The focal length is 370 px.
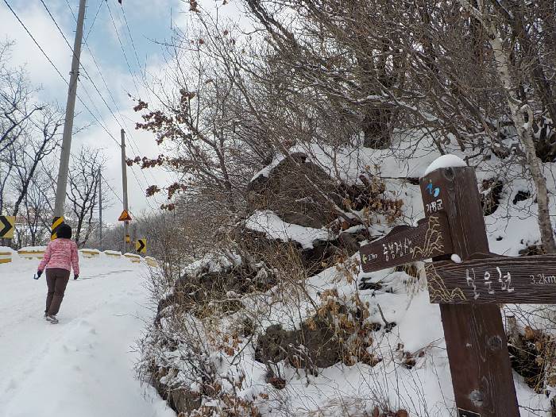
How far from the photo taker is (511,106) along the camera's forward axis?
3.05 metres

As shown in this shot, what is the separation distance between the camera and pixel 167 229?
727cm

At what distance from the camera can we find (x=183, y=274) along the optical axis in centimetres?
620

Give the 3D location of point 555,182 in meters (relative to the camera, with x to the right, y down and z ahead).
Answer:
(3.41, -0.32, 4.53)

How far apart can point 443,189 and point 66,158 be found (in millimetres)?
12099

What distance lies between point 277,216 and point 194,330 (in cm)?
235

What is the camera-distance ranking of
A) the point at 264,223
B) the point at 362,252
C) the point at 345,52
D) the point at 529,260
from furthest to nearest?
the point at 264,223 > the point at 345,52 > the point at 362,252 > the point at 529,260

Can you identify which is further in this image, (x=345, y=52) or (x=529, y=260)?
(x=345, y=52)

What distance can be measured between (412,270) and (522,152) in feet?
5.87

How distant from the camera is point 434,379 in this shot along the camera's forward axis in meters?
2.88

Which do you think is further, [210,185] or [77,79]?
[77,79]

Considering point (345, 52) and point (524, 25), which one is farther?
point (345, 52)

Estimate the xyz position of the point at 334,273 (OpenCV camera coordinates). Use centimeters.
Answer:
(77, 88, 499)

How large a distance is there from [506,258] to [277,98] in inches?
184

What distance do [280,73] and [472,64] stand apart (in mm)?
2880

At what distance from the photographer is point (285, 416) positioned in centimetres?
324

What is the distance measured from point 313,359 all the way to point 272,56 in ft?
15.5

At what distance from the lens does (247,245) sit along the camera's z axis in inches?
242

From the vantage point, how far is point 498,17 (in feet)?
11.7

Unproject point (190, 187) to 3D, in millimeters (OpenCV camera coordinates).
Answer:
(-2113, -497, 8883)

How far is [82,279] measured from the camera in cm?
1182

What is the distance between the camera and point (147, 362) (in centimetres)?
502

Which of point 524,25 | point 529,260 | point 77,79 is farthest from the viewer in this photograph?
point 77,79
